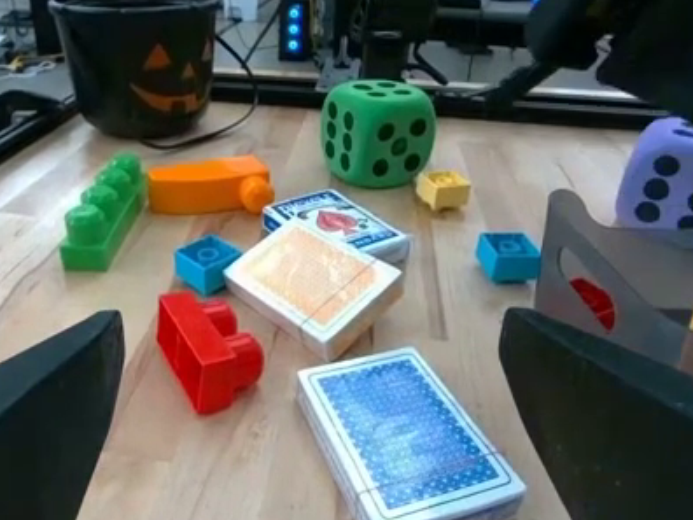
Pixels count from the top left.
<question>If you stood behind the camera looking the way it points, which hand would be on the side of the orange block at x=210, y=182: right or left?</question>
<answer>left</answer>
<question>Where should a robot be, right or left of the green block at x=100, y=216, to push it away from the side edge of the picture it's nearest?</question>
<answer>left</answer>
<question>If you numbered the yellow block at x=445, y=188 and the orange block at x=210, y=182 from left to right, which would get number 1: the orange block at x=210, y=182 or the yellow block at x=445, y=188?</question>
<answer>the orange block</answer>
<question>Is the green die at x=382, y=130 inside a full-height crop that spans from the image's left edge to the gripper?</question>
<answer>no</answer>
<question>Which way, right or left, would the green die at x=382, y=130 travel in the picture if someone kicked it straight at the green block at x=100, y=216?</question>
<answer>left</answer>
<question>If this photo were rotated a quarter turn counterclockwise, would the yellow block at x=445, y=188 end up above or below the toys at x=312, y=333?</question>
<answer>above</answer>
